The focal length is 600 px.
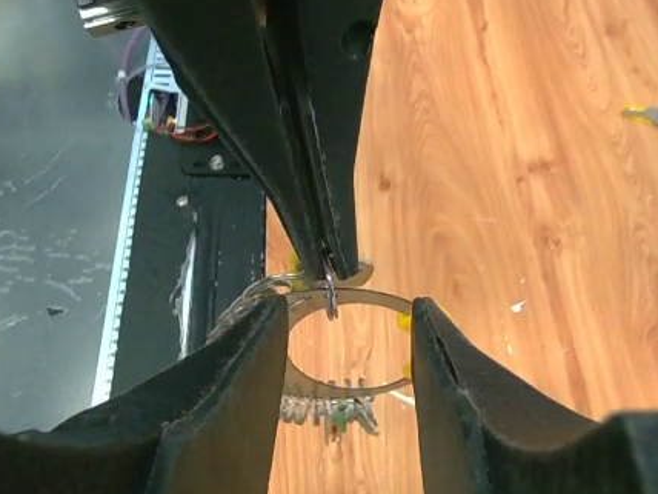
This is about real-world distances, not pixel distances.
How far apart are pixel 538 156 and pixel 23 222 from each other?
507 millimetres

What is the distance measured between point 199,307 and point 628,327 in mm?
386

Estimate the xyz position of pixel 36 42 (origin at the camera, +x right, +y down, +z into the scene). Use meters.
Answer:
(-0.314, -0.220, 0.658)

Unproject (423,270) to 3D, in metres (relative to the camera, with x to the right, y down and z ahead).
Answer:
(0.088, 0.021, 0.551)

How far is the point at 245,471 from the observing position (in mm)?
100

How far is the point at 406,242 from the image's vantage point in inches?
22.24

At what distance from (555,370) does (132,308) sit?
0.37 metres

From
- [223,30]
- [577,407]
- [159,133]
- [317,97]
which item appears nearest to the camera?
[223,30]

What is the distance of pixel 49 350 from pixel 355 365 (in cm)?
24.8

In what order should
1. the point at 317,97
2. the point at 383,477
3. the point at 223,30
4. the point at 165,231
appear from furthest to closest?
the point at 165,231 > the point at 383,477 > the point at 317,97 > the point at 223,30

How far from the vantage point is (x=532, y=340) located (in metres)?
0.52

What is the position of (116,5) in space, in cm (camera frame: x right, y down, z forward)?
(-5.6, -6.4, 16.1)

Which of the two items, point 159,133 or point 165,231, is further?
point 159,133

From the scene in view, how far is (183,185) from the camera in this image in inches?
22.77

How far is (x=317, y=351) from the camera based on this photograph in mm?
510

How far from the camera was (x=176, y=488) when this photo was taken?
66 millimetres

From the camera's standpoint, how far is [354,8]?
0.12 metres

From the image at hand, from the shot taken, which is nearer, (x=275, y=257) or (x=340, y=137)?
(x=340, y=137)

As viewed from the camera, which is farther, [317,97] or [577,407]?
[577,407]

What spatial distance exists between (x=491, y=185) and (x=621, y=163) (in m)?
0.15

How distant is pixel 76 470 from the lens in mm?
46

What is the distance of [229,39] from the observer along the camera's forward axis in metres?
0.12

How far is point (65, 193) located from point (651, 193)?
1.919 feet
